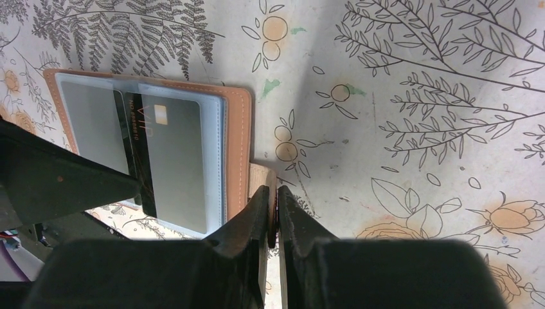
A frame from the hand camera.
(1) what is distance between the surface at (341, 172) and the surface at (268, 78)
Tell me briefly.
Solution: Somewhere around 60 mm.
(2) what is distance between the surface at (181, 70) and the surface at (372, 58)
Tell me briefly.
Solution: Somewhere around 104 mm.
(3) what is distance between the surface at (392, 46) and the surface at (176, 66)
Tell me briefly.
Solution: Somewhere around 115 mm.
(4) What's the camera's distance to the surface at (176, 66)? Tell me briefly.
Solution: That's 160 mm.
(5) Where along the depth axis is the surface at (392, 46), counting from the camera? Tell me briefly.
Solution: 113 mm.
